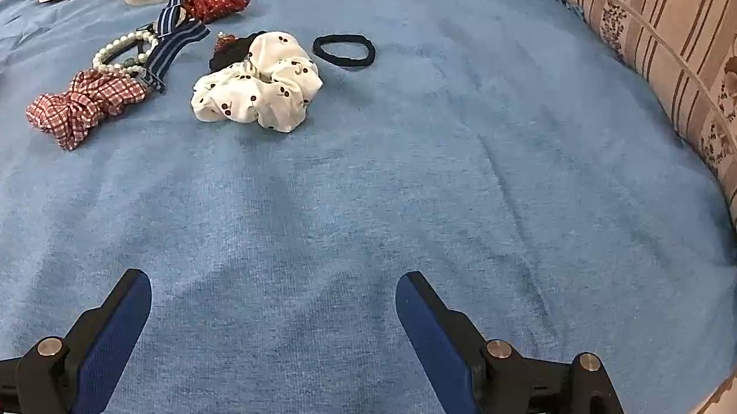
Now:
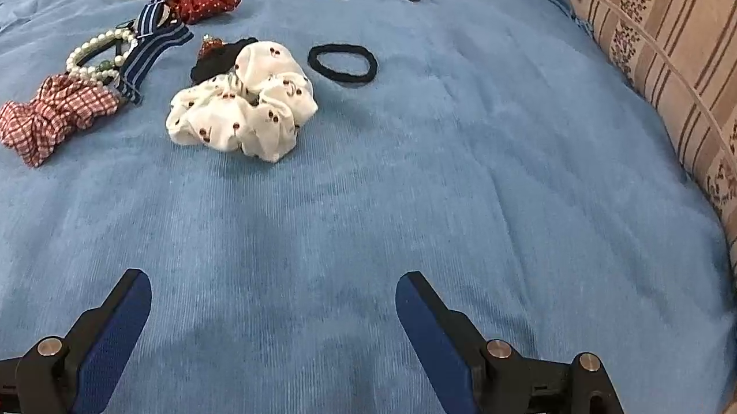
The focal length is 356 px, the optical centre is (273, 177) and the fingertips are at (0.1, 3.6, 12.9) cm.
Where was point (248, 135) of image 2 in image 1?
[263, 107]
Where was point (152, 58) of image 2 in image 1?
[173, 54]
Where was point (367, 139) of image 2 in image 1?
[368, 112]
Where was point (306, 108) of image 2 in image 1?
[312, 84]
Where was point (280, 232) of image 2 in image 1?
[293, 189]
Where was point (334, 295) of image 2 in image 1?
[343, 238]
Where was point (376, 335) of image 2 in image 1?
[381, 271]
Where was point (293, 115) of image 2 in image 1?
[301, 90]
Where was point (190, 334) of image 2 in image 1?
[217, 274]
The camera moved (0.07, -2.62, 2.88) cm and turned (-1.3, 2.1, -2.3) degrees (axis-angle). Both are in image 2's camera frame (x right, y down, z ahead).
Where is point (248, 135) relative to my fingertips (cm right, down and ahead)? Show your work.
Match in image 1: (263, 107)
Lens distortion: small
With the camera's turn undone = (263, 107) rotated by (1.3, -2.1, 2.3) degrees = (253, 98)
Parallax in y = 98 - 135 = -37 px
Pixels from centre = 98 - 177 = -79 px
Depth = (focal length * move down - pixels from centre * move ahead) / parallax = (356 * (-2.62) - (-79) * 2.88) / (-37) = (-932.72 - (-227.52)) / (-37) = -705.2 / (-37) = 19.1 cm
Right of the camera = (x - centre x) * depth / focal length = (248 - 273) * 19.1 / 356 = -1.3 cm
Down from the camera = (y - centre y) * depth / focal length = (135 - 177) * 19.1 / 356 = -2.3 cm
From the fingertips = (right, down, depth) - fingertips = (-1.3, -2.3, 19.1) - (0.1, 3.6, 12.9) = (-1.4, -5.9, 6.2) cm
Is that point where the fingertips would close? no
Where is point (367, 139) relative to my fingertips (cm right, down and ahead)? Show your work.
Match in image 1: (368, 112)
Lens distortion: too large to triangulate
Depth by eye ~ 21.9 cm
Right of the camera ~ 6.0 cm
Down from the camera ~ -2.4 cm
From the fingertips = (right, down, depth) - fingertips = (6.0, -2.4, 21.9) - (0.1, 3.6, 12.9) = (5.9, -6.0, 9.0) cm
Is that point where the fingertips would close? no
